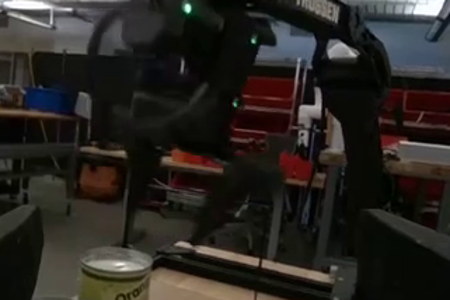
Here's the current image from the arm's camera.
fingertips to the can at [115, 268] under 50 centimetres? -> yes
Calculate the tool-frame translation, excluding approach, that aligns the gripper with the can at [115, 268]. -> 5.6 centimetres to the left; 16.5 centimetres down
